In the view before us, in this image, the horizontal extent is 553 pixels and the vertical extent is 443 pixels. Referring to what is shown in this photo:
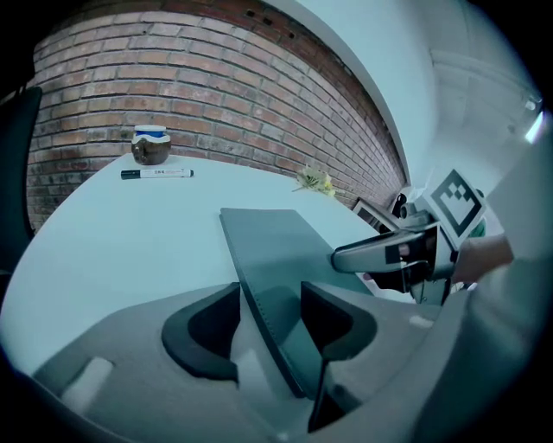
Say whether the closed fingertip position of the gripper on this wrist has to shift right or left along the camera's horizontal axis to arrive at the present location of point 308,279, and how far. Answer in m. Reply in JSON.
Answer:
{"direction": "right", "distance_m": 0.028}

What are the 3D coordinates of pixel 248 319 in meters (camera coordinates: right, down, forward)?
(-0.019, 0.075, 0.082)

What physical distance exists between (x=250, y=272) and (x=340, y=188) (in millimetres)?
1122

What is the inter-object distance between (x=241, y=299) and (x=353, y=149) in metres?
1.109

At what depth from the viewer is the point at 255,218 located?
0.523 ft

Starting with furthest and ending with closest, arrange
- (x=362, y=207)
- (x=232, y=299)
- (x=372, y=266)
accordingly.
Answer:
1. (x=362, y=207)
2. (x=372, y=266)
3. (x=232, y=299)

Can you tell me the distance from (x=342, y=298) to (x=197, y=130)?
0.612 metres

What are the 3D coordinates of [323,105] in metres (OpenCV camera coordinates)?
(0.262, -0.597, 0.528)

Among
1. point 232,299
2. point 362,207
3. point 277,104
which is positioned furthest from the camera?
point 362,207

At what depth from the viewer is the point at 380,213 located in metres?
1.067

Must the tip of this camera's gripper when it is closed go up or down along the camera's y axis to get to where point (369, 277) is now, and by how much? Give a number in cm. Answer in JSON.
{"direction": "down", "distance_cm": 3.2}

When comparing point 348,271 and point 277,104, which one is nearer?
point 348,271

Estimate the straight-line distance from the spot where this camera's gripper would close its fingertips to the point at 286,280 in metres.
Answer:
0.009

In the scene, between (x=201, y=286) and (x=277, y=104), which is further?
(x=277, y=104)

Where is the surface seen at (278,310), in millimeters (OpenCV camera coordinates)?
(4, 77, 97)

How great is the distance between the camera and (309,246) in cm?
15.5

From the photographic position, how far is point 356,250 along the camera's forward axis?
0.135m

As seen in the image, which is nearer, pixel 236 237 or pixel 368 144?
pixel 236 237

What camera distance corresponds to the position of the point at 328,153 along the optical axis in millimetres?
742

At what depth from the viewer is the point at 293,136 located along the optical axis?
586 millimetres

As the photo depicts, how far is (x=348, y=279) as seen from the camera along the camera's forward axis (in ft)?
0.447

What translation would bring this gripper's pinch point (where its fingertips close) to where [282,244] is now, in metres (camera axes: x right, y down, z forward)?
(0.002, -0.025, 0.034)

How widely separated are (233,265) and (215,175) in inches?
10.34

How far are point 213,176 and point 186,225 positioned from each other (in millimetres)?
195

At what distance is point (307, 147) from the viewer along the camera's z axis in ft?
2.150

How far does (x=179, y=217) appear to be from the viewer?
148 mm

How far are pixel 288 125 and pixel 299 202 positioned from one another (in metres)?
0.439
